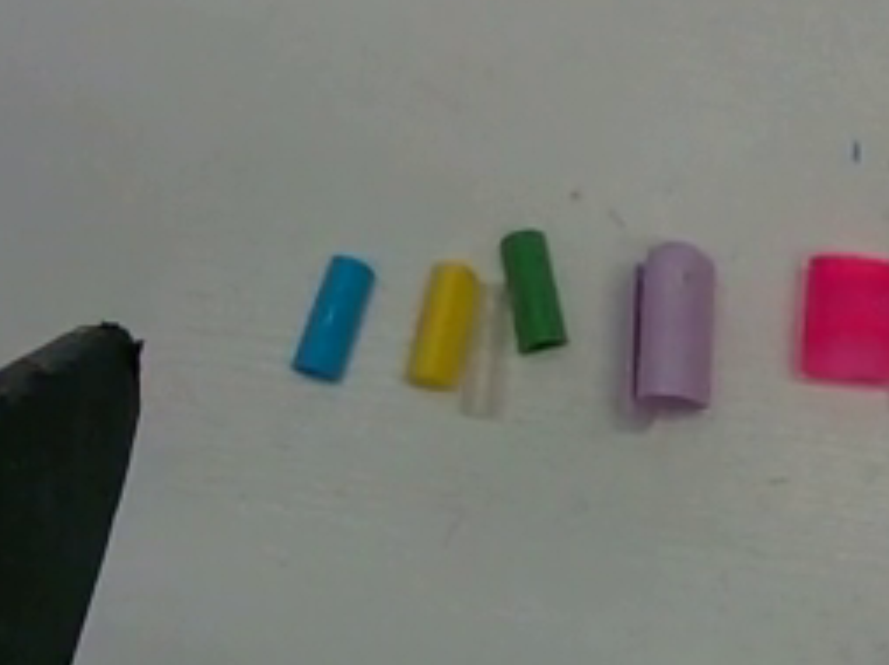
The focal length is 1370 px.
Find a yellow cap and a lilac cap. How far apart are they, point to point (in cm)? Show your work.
Yellow cap: at (453, 292), depth ≈ 34.8 cm
Lilac cap: at (670, 379), depth ≈ 33.0 cm
Gap across the image ≈ 5.8 cm
Depth gap = 34.8 - 33.0 = 1.8 cm
Straight-line distance = sqrt(gap across the image^2 + depth gap^2) = sqrt(5.8^2 + 1.8^2) = 6.1 cm
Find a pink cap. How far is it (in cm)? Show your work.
Location: (859, 292)
Edge pixels: (854, 257), (854, 383)
Apparent span = 383 - 257 = 126 px
True span ≈ 3.2 cm
Depth = focal length * true span / apparent span = 1370 * 3.2 / 126 = 34.8 cm
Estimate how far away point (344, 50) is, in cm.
37.7
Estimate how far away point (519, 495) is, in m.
0.34
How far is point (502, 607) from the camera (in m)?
0.33
